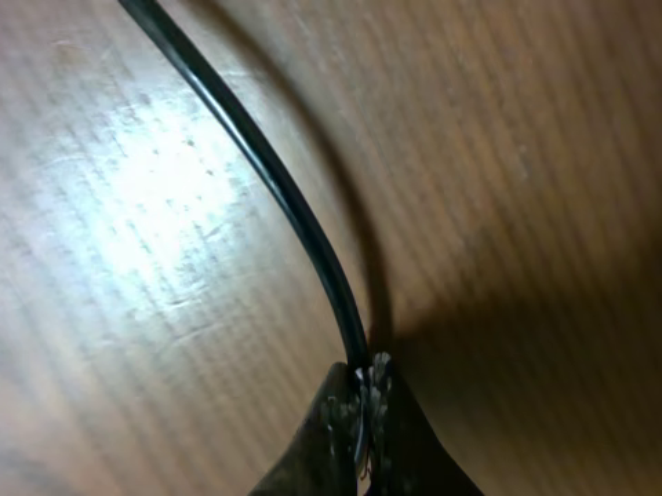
Is distance camera to point x=636, y=448 smaller than 70 mm? True or false? False.
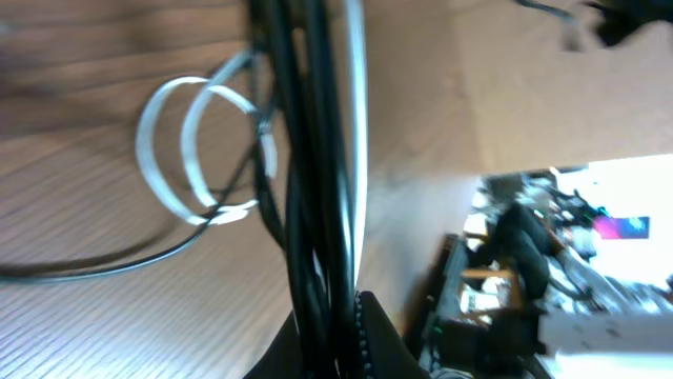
Is distance camera to point x=649, y=261 smaller than 4000 mm? True or false? True.
